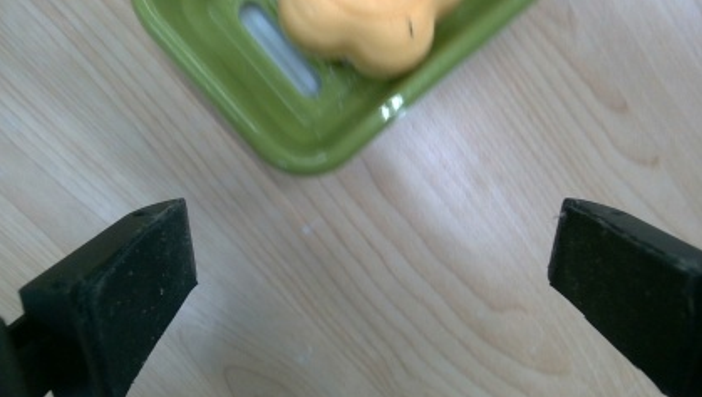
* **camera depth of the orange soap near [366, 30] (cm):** 10.6
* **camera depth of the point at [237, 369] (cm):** 17.2
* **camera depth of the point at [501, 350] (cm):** 17.8
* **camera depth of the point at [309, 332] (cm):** 17.1
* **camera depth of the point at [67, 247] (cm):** 15.3
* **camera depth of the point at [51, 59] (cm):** 14.1
